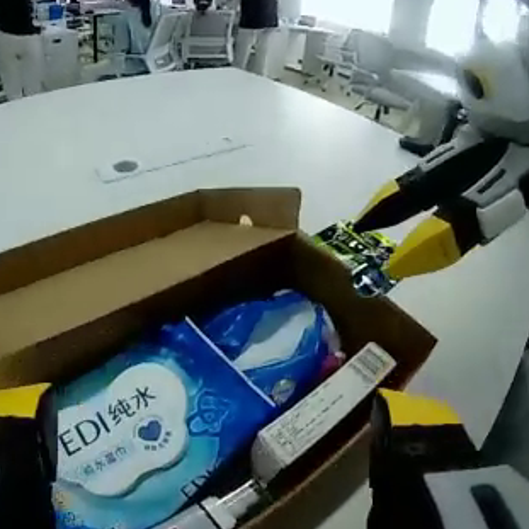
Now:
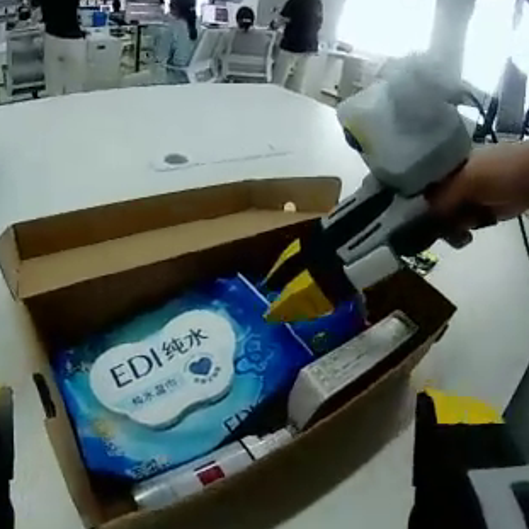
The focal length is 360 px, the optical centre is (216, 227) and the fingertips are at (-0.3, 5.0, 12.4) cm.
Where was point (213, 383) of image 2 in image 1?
[165, 450]
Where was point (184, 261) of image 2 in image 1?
[127, 311]
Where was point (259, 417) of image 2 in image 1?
[218, 479]
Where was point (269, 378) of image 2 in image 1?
[226, 439]
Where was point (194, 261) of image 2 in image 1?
[137, 310]
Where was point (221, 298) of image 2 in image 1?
[170, 346]
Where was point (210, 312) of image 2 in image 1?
[157, 364]
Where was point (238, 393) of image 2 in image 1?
[194, 458]
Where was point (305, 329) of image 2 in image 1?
[264, 377]
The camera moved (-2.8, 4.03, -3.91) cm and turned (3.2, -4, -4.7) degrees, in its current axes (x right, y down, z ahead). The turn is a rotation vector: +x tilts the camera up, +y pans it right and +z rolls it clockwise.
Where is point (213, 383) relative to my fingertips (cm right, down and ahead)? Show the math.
Match in image 1: (165, 450)
Lens distortion: too large to triangulate
Depth by eye ≈ 22.2 cm
Right of the camera ≈ -0.2 cm
Down from the camera ≈ 10.3 cm
From the fingertips = (right, down, depth) - fingertips = (-0.2, 10.3, 22.2) - (-0.3, 5.0, 12.4) = (0.1, 5.3, 9.8) cm
Would closing now pinch that exact spot? no
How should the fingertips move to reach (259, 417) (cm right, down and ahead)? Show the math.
Match in image 1: (218, 479)
Lens distortion: too large to triangulate
Depth by eye ≈ 21.5 cm
Right of the camera ≈ 2.9 cm
Down from the camera ≈ 12.7 cm
From the fingertips = (right, down, depth) - fingertips = (2.9, 12.7, 21.5) - (-0.3, 5.0, 12.4) = (3.2, 7.7, 9.1) cm
Would closing now pinch that exact spot? no
